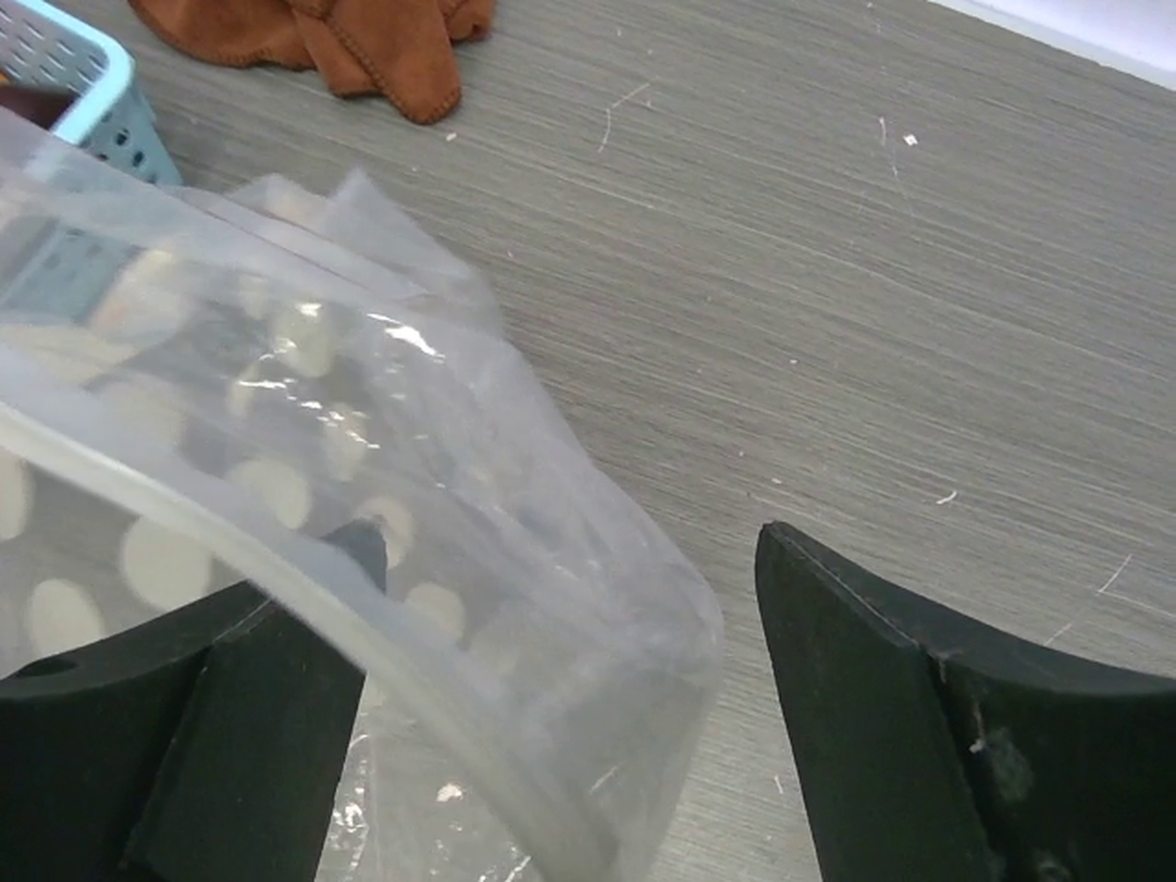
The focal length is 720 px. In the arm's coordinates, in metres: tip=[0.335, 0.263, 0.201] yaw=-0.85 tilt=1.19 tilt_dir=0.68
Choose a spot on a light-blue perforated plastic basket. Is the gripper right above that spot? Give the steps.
Light-blue perforated plastic basket: pixel (50, 46)
Where the gripper would land: (536, 614)
Error right in the image ≈ -0.211 m
Error up in the image ≈ 0.225 m
Image right, in the arm's axes = (cos(yaw), sin(yaw)) = (cos(-0.85), sin(-0.85)) = (0.660, -0.751)
Image up, in the arm's axes = (-sin(yaw), cos(yaw)) = (0.751, 0.660)
Move = error right * image right + error up * image up = -0.211 * (0.660, -0.751) + 0.225 * (0.751, 0.660) = (0.030, 0.307) m
Goal = tip + move = (0.335, 0.263) + (0.030, 0.307) = (0.365, 0.570) m
Distance to move = sqrt(0.030^2 + 0.307^2) = 0.308 m
Lined up (within 0.02 m)? 0.308 >= 0.02, so no
